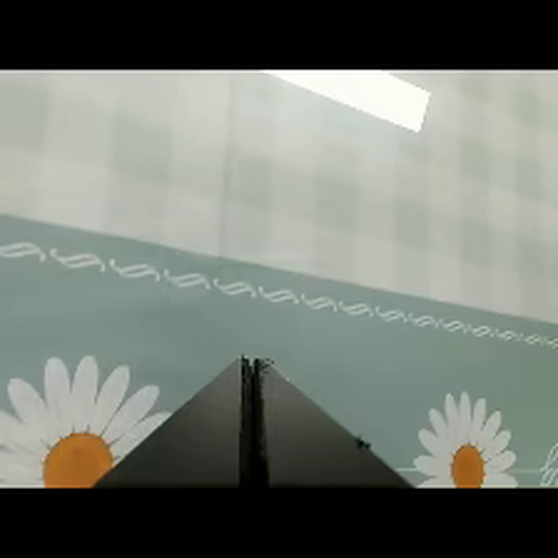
[request] Measure pixel (325,270) to pixel (487,417), straight line.
A. 20.1 cm
B. 14.2 cm
[reply] A
[request] What's the camera depth reading for pixel (472,297)?
A. 52.5 cm
B. 24.5 cm
[reply] A
[request] Estimate how far from the lens pixel (272,320) is.
A. 58.6 cm
B. 41.3 cm
[reply] B
[request] camera to pixel (412,312) distance pls
A. 26.2 cm
B. 48.3 cm
C. 14.2 cm
[reply] B
[request] How much more remote from the camera is pixel (487,417) than pixel (153,262)?
A. 13.6 cm
B. 28.7 cm
[reply] A
[request] Depth reading at pixel (325,270)?
A. 196.7 cm
B. 44.3 cm
C. 93.4 cm
D. 21.1 cm
[reply] B
